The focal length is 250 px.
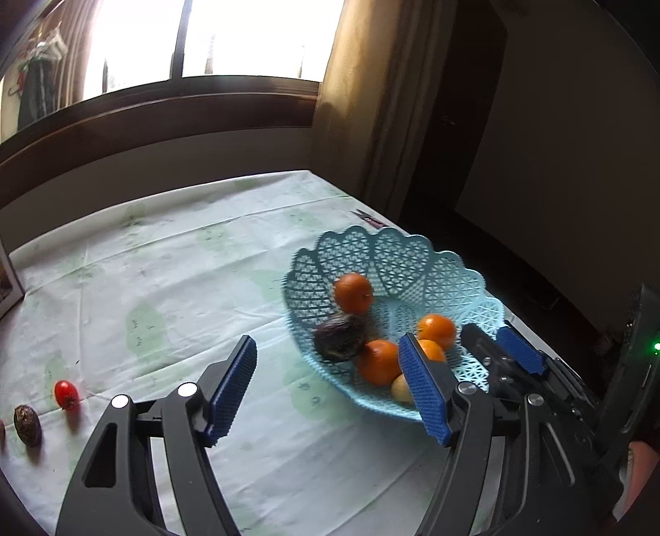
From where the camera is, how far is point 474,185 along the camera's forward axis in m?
1.97

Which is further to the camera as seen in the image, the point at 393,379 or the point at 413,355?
the point at 393,379

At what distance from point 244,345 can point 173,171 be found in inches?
26.08

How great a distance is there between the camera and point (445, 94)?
1126mm

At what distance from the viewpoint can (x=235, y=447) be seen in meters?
0.14

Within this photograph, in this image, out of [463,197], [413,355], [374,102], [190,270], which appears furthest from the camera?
[463,197]

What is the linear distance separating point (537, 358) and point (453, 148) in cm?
185.7

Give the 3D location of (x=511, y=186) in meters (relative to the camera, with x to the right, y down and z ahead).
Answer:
(1.625, -0.761, 1.717)

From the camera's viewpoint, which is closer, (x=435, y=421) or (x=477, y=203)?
(x=435, y=421)

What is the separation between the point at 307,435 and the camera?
156 mm

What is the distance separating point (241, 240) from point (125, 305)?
16.8 cm

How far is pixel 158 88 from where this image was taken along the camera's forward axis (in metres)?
0.45

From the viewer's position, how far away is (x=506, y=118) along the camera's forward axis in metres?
1.47

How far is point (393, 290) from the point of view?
0.919ft

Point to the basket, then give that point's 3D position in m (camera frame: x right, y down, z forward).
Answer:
(474, 289), at (0.161, 0.018, 0.244)

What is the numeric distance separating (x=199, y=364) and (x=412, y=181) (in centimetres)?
157.6

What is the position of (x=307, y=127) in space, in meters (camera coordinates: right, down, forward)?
(-0.067, -0.493, 0.759)

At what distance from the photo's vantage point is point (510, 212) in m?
1.82
